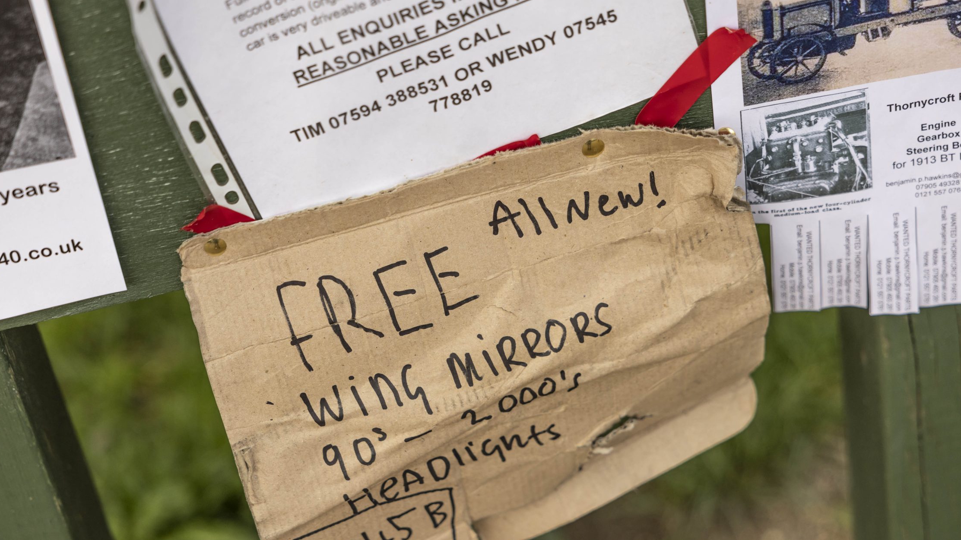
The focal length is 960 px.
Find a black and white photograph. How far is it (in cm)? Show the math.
Position in the image: (807, 148)
Opposite edges: (744, 167), (869, 129)
Size in the image = sqrt((869 - 744)^2 + (167 - 129)^2) = 131 px
True size ≈ 6.0 cm
Depth = focal length * true size / size in the image = 960 * 6.0 / 131 = 44.0 cm
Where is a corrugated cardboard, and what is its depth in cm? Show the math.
Position in the image: (477, 354)
Opposite edges: (238, 459), (755, 234)
Size in the image = sqrt((755 - 238)^2 + (459 - 234)^2) = 564 px
True size ≈ 25.5 cm
Depth = focal length * true size / size in the image = 960 * 25.5 / 564 = 43.4 cm
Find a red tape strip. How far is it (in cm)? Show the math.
Position in the image: (694, 77)
Opposite edges: (637, 124), (743, 31)
Size in the image = sqrt((743 - 637)^2 + (124 - 31)^2) = 141 px
True size ≈ 6.2 cm
Depth = focal length * true size / size in the image = 960 * 6.2 / 141 = 42.2 cm
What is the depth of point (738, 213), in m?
0.442
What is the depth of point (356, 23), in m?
0.395
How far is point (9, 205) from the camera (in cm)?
39.9
